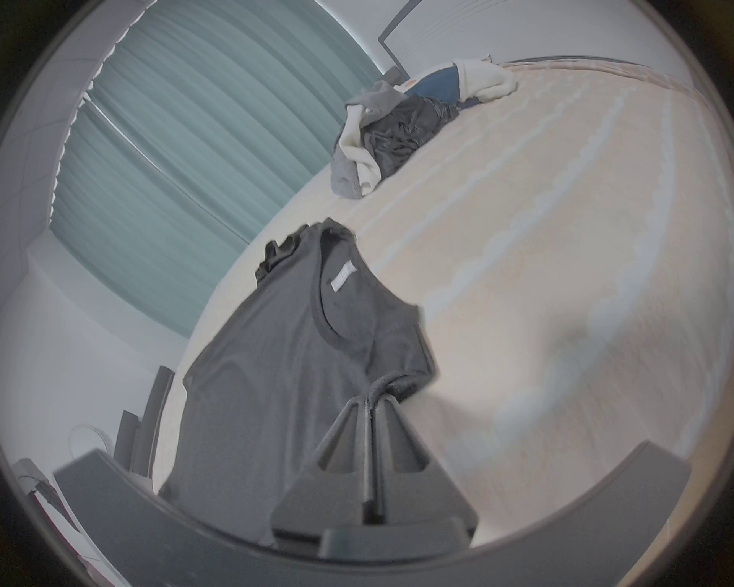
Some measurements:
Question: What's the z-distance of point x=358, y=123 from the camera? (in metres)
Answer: It's 0.251 metres away.

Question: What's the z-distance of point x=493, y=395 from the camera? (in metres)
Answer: It's 0.075 metres away.

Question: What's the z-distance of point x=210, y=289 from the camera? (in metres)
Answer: It's 1.634 metres away.

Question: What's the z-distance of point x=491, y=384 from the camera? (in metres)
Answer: It's 0.078 metres away.

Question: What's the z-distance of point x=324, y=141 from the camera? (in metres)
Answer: It's 1.233 metres away.

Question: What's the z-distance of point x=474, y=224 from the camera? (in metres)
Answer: It's 0.135 metres away.

